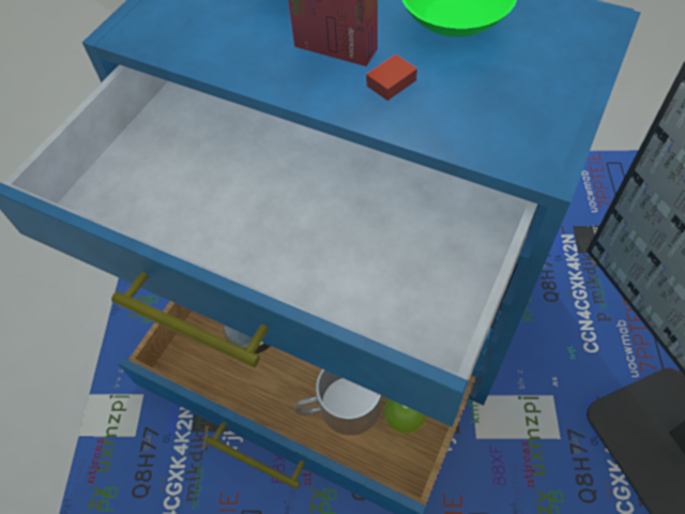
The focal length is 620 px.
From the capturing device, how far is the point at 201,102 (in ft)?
2.402

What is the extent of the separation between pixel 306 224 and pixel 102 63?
28.6cm

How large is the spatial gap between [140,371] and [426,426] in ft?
1.370

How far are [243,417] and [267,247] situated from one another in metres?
0.325

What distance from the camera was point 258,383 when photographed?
0.947 meters

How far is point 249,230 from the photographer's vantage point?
628 mm

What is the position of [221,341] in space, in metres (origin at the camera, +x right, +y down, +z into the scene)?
(-0.101, 0.070, 0.516)

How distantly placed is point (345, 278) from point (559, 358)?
0.521 m

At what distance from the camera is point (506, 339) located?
0.742m

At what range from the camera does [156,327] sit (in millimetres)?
938

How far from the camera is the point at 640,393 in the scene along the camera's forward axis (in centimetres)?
91.9

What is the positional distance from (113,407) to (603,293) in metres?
0.803

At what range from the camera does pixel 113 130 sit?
27.49 inches

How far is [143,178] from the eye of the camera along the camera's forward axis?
0.672m

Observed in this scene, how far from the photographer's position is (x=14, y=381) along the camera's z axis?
171.1 centimetres

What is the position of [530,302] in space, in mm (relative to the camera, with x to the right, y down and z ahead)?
(310, 75, 1021)

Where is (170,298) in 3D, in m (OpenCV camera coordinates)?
(-0.161, 0.039, 0.582)

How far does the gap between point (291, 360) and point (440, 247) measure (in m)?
0.434
